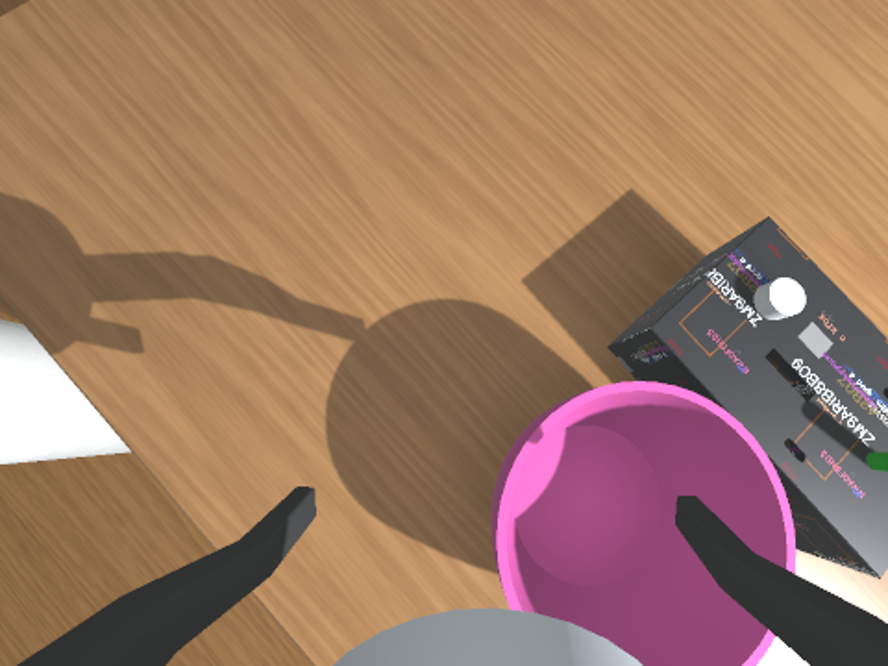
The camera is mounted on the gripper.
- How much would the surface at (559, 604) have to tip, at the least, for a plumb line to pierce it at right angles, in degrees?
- 72°
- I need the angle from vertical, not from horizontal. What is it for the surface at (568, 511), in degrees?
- 90°
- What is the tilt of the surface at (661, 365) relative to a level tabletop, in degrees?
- 90°
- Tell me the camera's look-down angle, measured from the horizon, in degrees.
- 79°
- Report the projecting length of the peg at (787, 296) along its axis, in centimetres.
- 1 centimetre
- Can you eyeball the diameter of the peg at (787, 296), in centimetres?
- 2 centimetres
